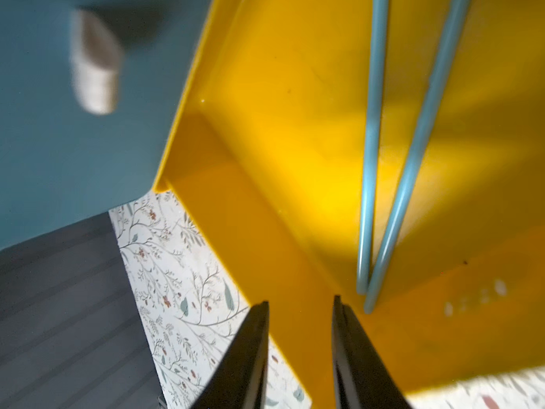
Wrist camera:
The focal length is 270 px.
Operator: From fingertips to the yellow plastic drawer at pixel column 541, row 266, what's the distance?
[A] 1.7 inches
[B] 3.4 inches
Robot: [B]
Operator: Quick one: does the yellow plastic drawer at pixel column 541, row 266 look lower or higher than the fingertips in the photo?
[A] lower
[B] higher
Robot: [B]
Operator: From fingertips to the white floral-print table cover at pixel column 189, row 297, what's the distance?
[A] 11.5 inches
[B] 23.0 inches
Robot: [A]
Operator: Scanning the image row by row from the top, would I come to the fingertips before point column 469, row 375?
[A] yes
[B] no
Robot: [A]
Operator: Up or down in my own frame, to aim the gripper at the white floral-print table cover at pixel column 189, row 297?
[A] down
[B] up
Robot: [A]
